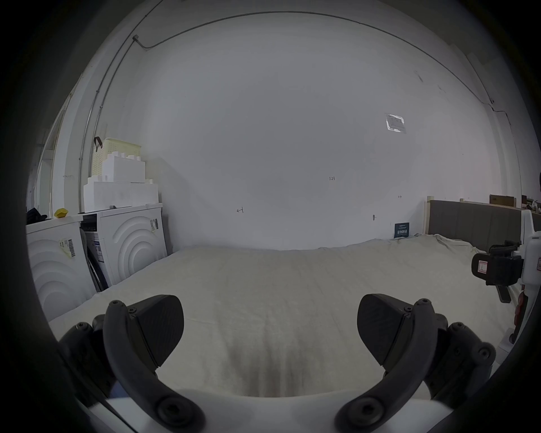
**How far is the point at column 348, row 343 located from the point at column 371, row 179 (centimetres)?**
About 108.2 centimetres, straight-line.

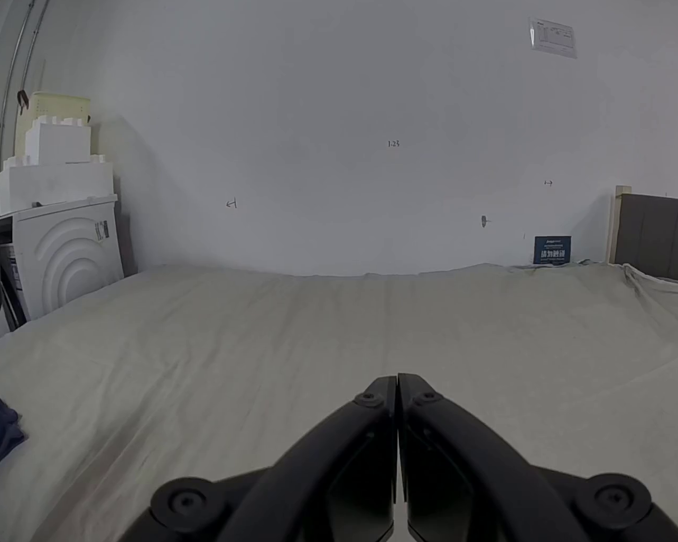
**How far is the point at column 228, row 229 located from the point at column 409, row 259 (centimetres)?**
About 72.2 centimetres, straight-line.

